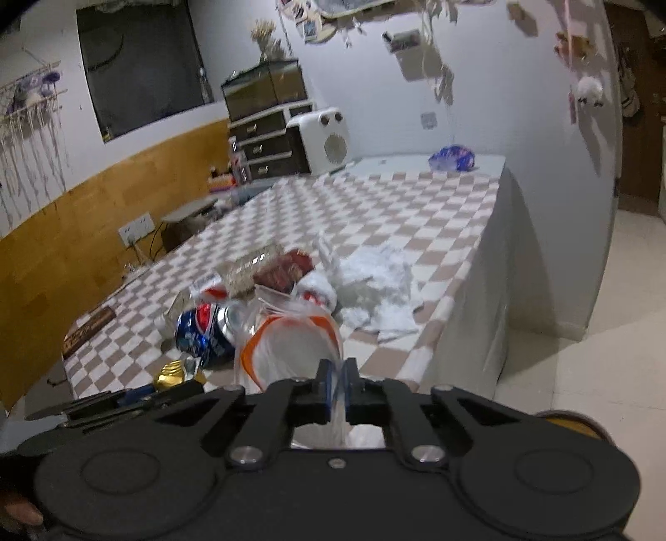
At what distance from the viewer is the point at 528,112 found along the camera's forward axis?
0.733 metres

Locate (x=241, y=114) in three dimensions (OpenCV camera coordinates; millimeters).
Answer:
(-415, -734, 1110)

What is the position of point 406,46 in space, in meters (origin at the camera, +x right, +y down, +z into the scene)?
(0.221, -0.799, 0.774)

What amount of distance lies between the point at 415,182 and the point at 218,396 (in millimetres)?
777

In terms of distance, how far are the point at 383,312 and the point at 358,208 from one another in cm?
38.6

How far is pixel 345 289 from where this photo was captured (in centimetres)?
37.1

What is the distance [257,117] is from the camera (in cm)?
105.3

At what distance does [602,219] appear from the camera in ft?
2.502

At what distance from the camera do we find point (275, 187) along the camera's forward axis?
0.993 m

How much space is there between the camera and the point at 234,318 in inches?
13.97

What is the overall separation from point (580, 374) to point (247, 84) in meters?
1.753

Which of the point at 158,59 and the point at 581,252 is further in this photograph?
the point at 158,59

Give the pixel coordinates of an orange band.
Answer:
(251, 347)

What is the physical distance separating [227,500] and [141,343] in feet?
1.649

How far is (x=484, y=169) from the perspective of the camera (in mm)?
752

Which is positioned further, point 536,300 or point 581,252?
point 536,300

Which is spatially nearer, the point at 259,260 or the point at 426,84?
the point at 259,260

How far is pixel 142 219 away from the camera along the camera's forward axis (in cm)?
113.9

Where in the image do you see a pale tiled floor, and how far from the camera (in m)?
[583,354], 0.976 m
